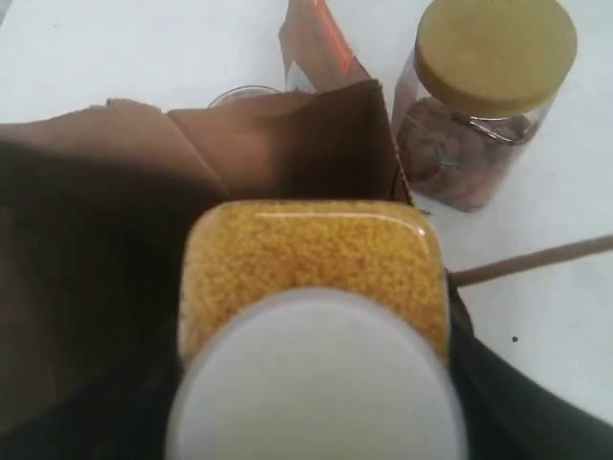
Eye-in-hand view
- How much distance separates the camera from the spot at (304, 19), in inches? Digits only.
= 12.7
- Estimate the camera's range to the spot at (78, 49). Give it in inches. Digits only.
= 20.9
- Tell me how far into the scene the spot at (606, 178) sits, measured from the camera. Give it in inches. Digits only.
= 16.5
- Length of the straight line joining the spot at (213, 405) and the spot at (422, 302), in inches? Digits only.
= 1.6
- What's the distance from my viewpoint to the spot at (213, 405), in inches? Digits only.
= 2.7
